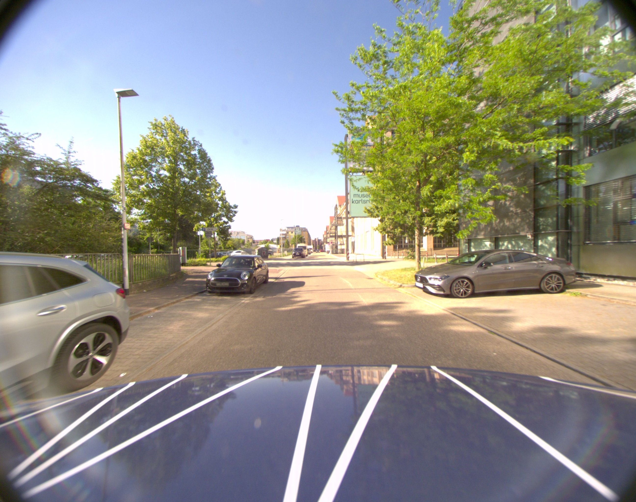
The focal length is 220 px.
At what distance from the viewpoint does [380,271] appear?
1514cm

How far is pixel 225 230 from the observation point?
2943cm

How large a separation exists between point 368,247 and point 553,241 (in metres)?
34.9

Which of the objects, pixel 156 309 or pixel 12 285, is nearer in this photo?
pixel 12 285

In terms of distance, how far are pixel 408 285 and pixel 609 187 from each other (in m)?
7.64

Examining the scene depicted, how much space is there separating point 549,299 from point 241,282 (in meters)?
9.57

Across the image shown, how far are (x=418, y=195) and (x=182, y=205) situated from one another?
1989cm

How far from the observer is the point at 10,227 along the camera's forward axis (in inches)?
313

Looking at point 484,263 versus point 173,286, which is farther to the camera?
point 173,286

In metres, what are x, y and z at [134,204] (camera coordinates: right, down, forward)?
(-14.71, -3.87, 17.75)

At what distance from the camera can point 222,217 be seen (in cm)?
2811

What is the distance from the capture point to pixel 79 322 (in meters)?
2.53

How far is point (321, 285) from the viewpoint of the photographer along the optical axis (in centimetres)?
1063

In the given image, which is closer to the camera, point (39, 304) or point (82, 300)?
point (39, 304)

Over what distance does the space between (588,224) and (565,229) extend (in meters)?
0.69

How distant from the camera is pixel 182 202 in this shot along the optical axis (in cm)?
2057

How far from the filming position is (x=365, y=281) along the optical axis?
11.9 m

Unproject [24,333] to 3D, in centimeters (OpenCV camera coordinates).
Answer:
(-278, 75, 211)

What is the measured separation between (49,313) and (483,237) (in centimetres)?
1636

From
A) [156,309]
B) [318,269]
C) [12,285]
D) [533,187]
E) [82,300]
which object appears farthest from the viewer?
[318,269]

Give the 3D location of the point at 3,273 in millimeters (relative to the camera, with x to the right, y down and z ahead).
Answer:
(-3050, 192, 2154)

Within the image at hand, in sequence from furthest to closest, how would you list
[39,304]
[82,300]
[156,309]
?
[156,309] → [82,300] → [39,304]

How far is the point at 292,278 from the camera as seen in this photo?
13649mm
